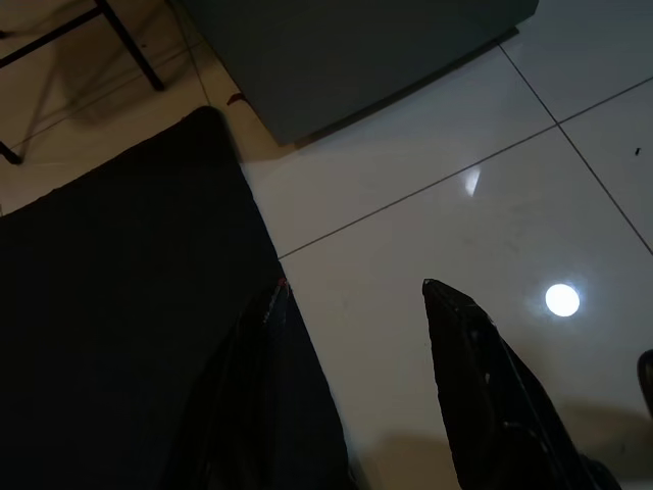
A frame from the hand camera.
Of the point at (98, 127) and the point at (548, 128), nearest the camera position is the point at (548, 128).
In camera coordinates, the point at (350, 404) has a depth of 20.8 inches.
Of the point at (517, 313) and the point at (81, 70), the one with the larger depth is the point at (81, 70).
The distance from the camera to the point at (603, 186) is 21.7 inches.
